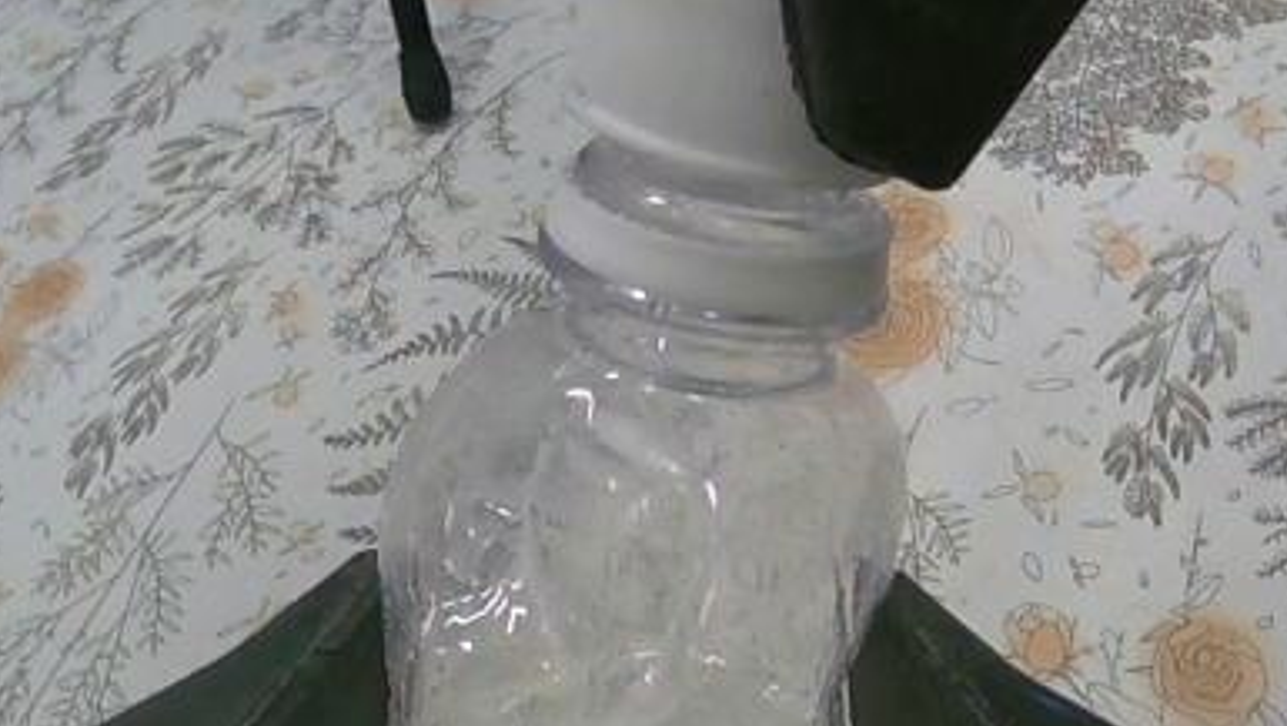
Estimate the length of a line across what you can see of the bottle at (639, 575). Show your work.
Physical size ≈ 4.8 cm
Edges: (383, 560), (884, 590)
Size in pixels = sqrt((884 - 383)^2 + (590 - 560)^2) = 502 px
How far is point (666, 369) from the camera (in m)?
0.11
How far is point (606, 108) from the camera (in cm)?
10.6
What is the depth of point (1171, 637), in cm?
32.2
